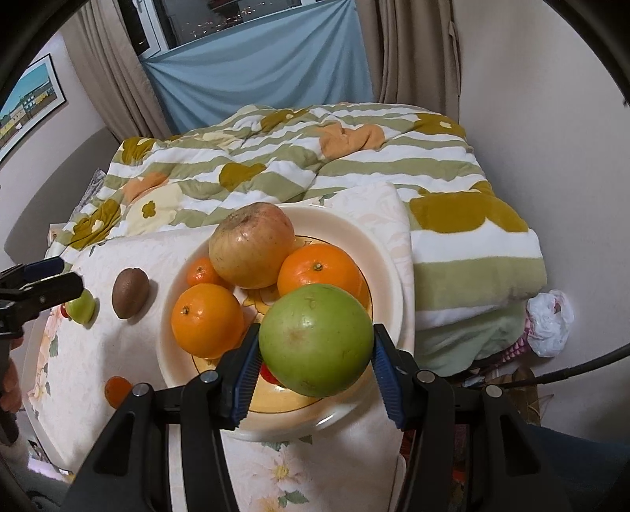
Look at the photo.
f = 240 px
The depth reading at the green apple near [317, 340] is 9.1 centimetres.
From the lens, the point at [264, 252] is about 16.5 centimetres away.
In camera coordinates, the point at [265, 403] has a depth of 15.1 centimetres.
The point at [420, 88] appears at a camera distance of 88.0 centimetres.
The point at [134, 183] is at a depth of 75.0 centimetres.
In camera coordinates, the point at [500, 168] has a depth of 61.1 centimetres.
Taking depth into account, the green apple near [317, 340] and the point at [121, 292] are 24.4 centimetres apart.
